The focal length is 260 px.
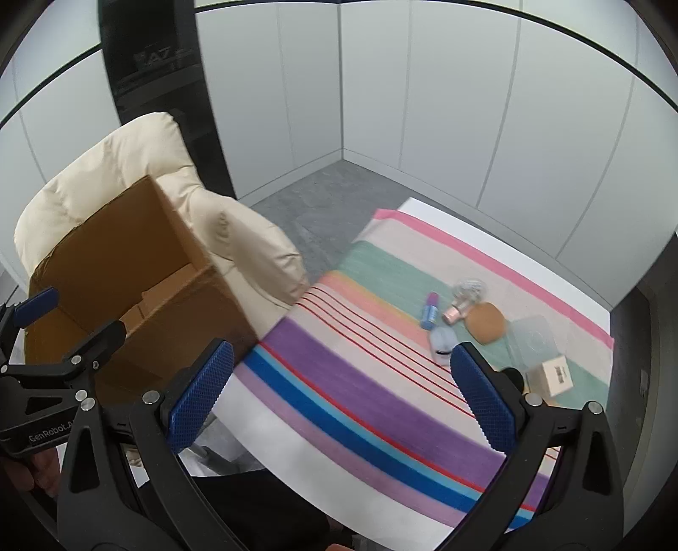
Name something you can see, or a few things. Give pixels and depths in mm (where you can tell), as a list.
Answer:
- striped cloth (339, 382): 299 mm
- dark cabinet (157, 55)

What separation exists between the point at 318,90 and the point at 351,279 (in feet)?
3.948

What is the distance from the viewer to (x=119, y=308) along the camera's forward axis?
14.64 inches

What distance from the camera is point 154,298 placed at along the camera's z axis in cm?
41.1

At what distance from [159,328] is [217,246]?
0.307 meters

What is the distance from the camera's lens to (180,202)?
1.576ft

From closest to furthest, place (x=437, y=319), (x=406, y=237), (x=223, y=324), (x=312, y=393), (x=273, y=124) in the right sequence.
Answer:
(x=223, y=324)
(x=312, y=393)
(x=437, y=319)
(x=406, y=237)
(x=273, y=124)

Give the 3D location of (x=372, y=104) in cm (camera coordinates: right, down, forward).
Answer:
(17.1, -84.6, 116.1)

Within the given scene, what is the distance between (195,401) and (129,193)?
1.317 feet

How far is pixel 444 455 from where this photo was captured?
0.229 meters

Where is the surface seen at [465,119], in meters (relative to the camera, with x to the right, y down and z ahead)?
(0.529, -0.619, 0.878)

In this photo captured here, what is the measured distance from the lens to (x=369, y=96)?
3.751 ft

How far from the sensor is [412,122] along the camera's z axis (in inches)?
42.43

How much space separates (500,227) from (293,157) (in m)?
1.114

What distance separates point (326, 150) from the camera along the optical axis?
144.7 centimetres

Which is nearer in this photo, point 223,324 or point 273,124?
point 223,324

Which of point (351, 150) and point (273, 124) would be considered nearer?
point (273, 124)

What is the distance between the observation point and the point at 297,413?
0.898 feet
